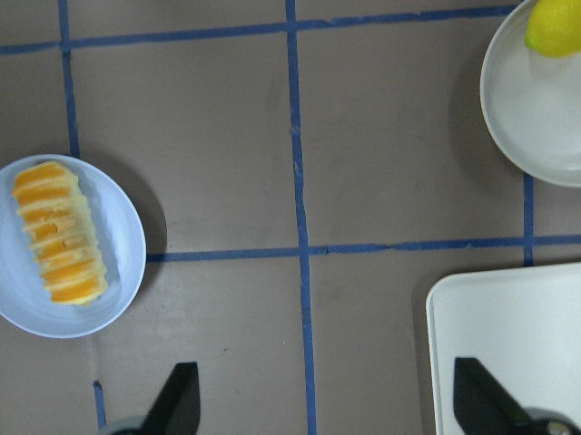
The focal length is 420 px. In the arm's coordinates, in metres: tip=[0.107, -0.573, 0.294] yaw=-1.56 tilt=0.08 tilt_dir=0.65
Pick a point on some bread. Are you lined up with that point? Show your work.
Bread: at (53, 210)
Where the gripper would land: (319, 260)
Gap right in the picture: about -0.268 m
Gap up in the picture: about 0.062 m
Picture right, in the arm's axes = (cos(yaw), sin(yaw)) = (cos(-1.56), sin(-1.56)) = (0.011, -1.000)
Picture up, in the arm's axes = (-sin(yaw), cos(yaw)) = (1.000, 0.011)
Move = gap right * picture right + gap up * picture up = -0.268 * (0.011, -1.000) + 0.062 * (1.000, 0.011) = (0.059, 0.269) m
Target = tip + move = (0.107, -0.573) + (0.059, 0.269) = (0.166, -0.304) m
Distance to move = sqrt(0.059^2 + 0.269^2) = 0.275 m
Lined up (within 0.02 m)? 0.275 >= 0.02, so no
